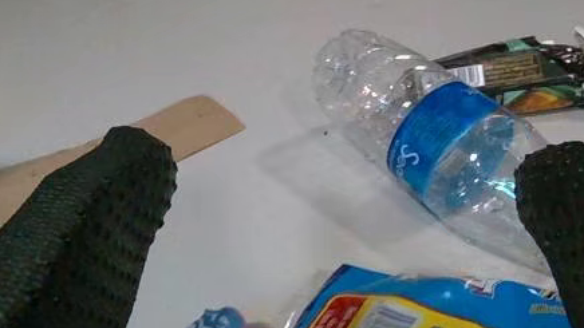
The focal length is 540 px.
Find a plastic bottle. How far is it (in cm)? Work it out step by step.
Location: (449, 143)
Endpoints: (412, 193), (477, 93)
Apparent span = √((477 - 412)² + (193 - 93)²) = 119 px
True span ≈ 4.7 cm
Distance = focal length × true span / apparent span = 540 × 4.7 / 119 = 21.3 cm
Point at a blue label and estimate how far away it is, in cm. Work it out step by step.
Location: (454, 107)
Endpoints: (397, 176), (471, 89)
Apparent span = √((471 - 397)² + (176 - 89)²) = 114 px
True span ≈ 4.5 cm
Distance = focal length × true span / apparent span = 540 × 4.5 / 114 = 21.3 cm
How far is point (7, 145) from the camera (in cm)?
32.6
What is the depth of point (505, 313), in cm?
15.7
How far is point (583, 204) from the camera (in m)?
0.08
